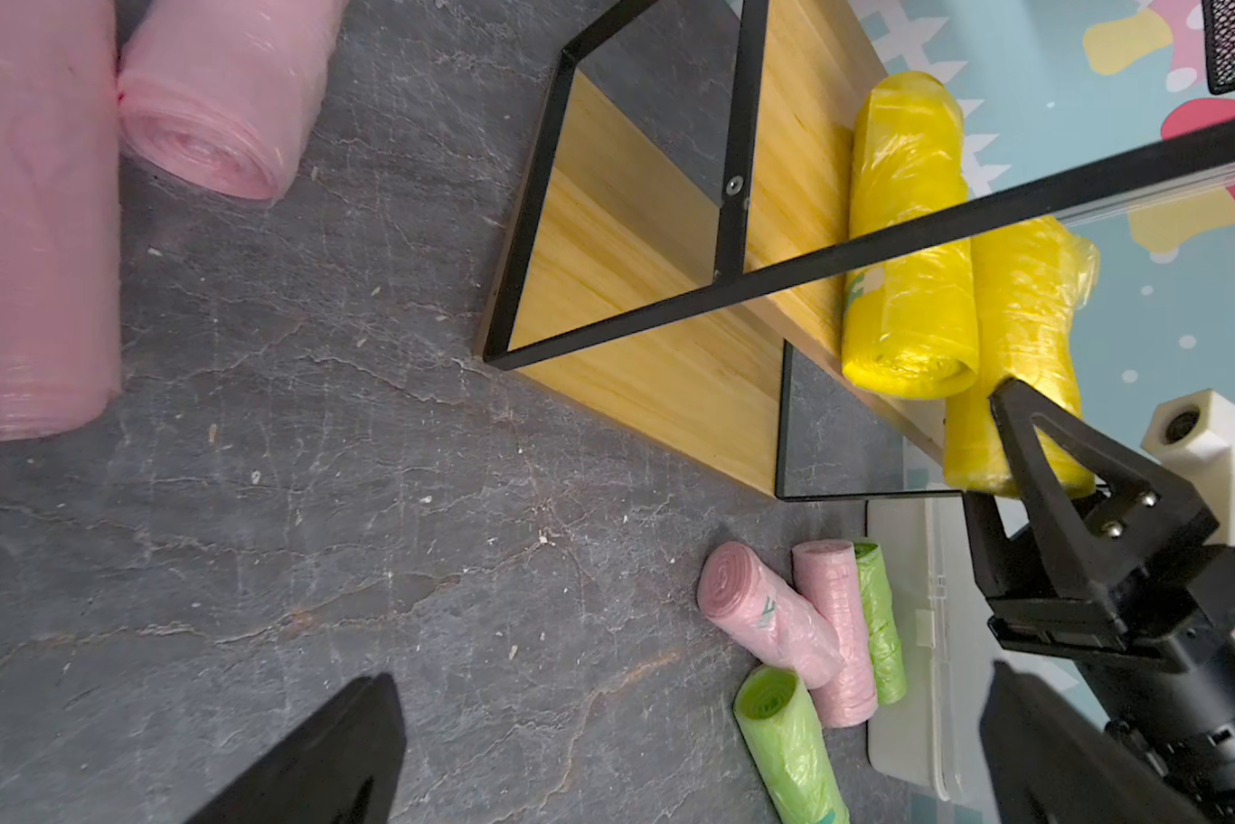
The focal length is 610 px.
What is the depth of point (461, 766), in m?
0.286
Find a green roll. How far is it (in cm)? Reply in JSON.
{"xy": [775, 707], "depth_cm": 42.9}
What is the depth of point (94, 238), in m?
0.184
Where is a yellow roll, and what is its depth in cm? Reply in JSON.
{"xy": [907, 300], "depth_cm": 23.5}
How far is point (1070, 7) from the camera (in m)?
0.595
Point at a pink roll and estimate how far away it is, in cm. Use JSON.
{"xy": [232, 43], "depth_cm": 21.7}
